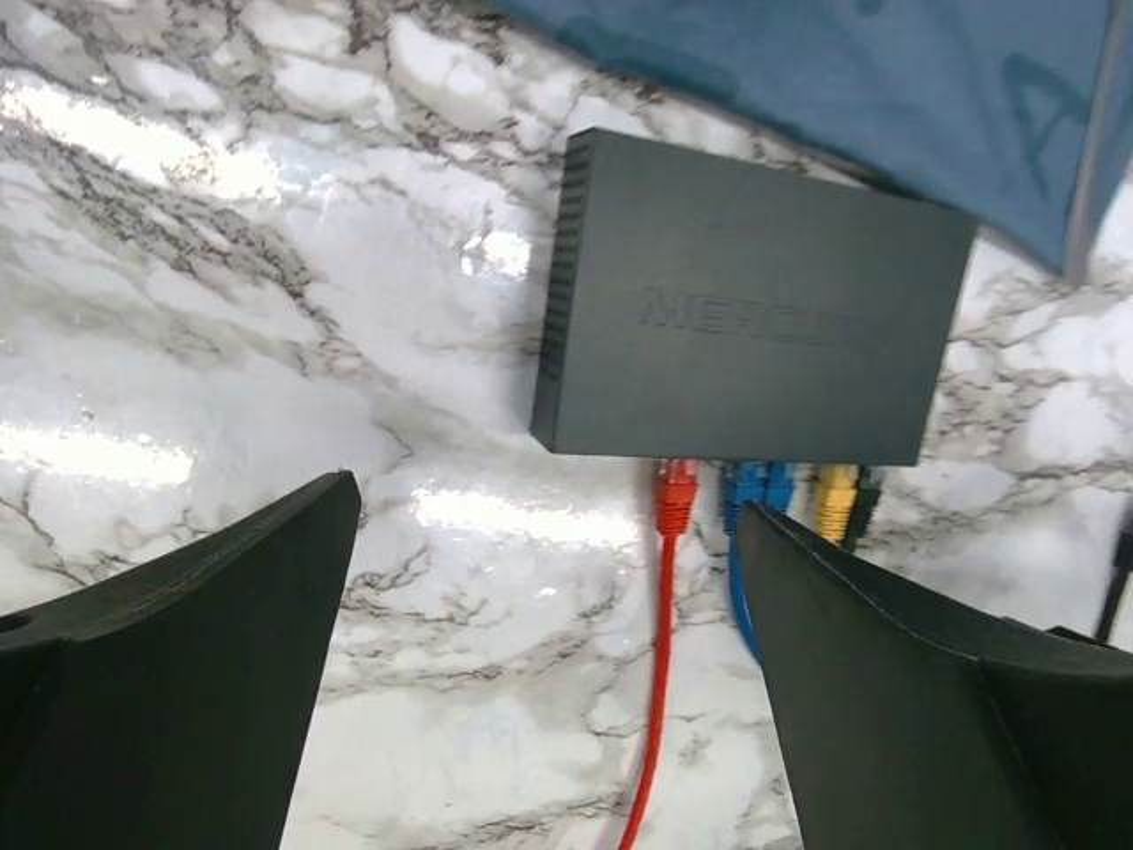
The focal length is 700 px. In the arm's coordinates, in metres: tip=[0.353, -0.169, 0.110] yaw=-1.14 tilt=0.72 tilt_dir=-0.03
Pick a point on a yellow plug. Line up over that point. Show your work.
Yellow plug: at (836, 491)
Spot straight below the gripper: (451, 426)
Offset right in the picture ~ 0.148 m
Offset up in the picture ~ -0.036 m
Picture right, in the arm's axes = (cos(yaw), sin(yaw)) = (cos(-1.14), sin(-1.14)) = (0.418, -0.909)
Picture up, in the arm's axes = (-sin(yaw), cos(yaw)) = (0.909, 0.418)
Move = offset right * picture right + offset up * picture up = 0.148 * (0.418, -0.909) + (-0.036) * (0.909, 0.418) = (0.029, -0.150) m
Target = tip + move = (0.353, -0.169) + (0.029, -0.150) = (0.382, -0.319) m
Length of the move = sqrt(0.029**2 + (-0.150)**2) = 0.153 m
Lined up before the move (within 0.02 m)? 0.153 >= 0.02, so no
